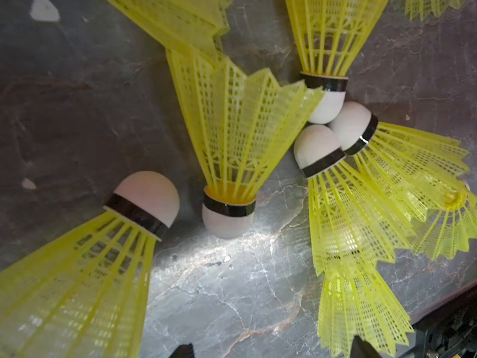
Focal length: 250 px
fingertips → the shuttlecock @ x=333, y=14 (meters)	0.14
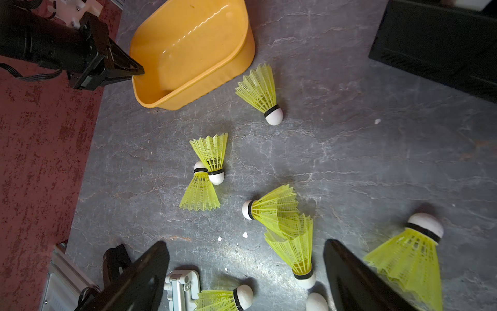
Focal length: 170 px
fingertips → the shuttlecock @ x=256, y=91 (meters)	0.22
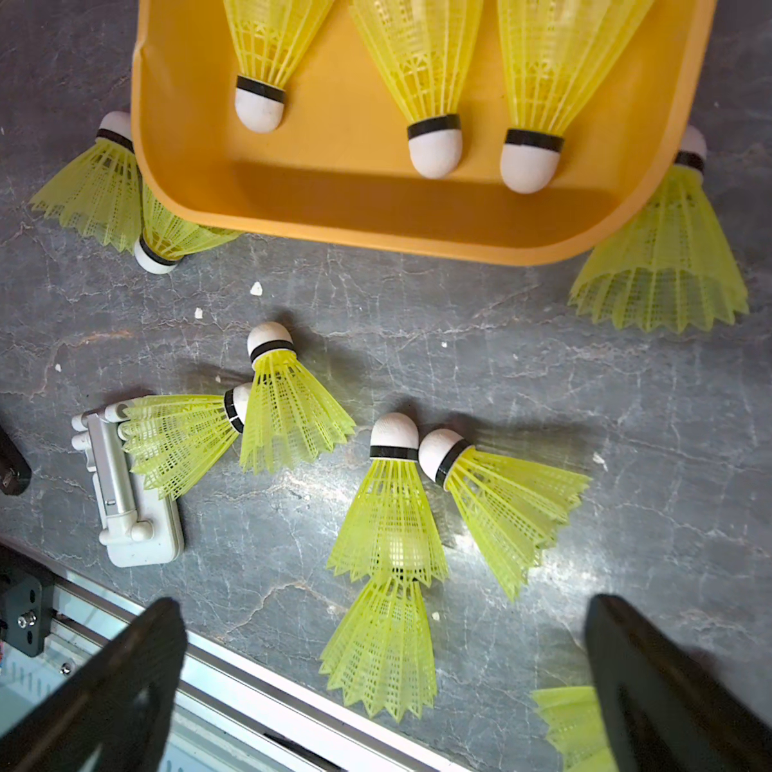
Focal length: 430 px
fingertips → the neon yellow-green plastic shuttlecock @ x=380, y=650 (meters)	0.15
